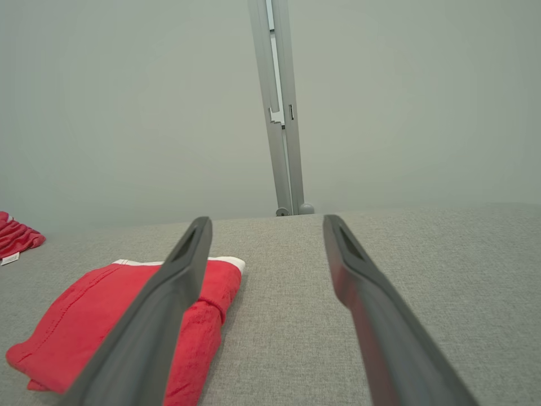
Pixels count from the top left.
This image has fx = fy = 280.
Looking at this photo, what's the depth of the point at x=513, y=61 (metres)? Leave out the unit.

0.574

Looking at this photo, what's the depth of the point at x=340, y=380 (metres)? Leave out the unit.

0.208

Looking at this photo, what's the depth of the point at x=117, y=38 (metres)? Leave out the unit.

0.623

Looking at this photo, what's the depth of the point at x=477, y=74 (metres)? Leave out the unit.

0.591

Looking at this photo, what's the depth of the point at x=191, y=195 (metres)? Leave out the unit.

0.782

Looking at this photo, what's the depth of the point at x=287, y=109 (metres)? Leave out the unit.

0.668

